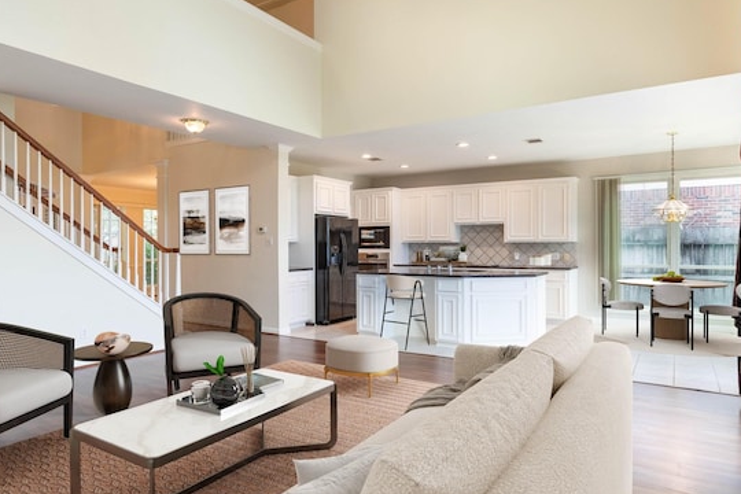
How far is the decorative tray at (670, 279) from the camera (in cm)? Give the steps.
Endpoints: (652, 278), (683, 280)
True span ≈ 38.6 cm
Span in the image = √((683 − 652)² + (280 − 278)²) = 31 px
Focal length ≈ 470 px
Distance from the camera = focal length × true span / span in the image = 470 × 38.6 / 31 = 585.2 cm
